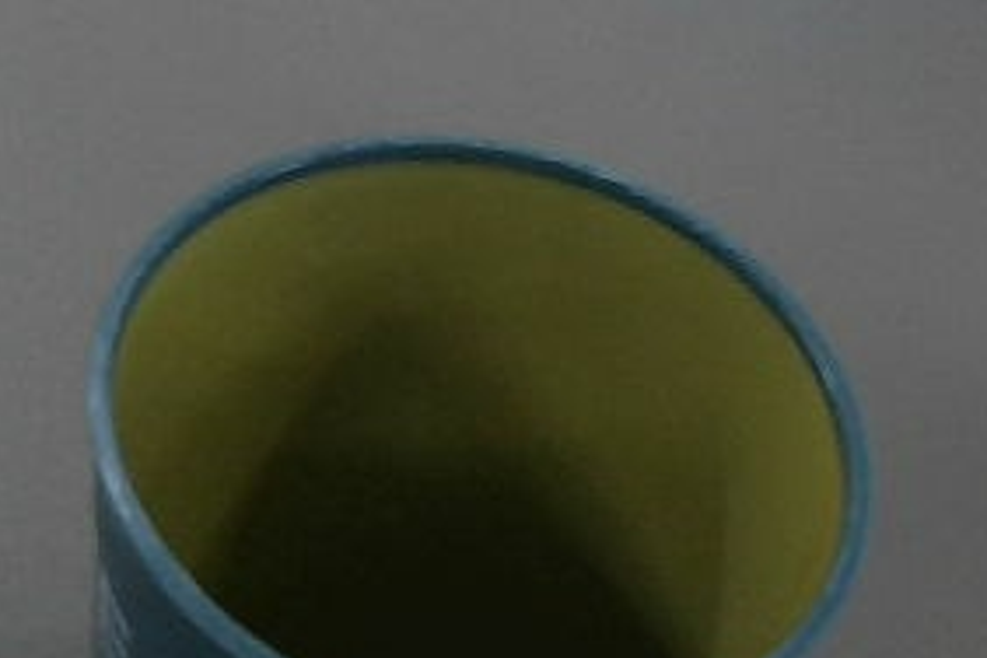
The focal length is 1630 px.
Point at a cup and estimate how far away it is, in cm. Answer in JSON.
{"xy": [484, 470], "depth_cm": 22.3}
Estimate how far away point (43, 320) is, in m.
0.302
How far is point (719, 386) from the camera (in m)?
0.195
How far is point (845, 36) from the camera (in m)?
0.414
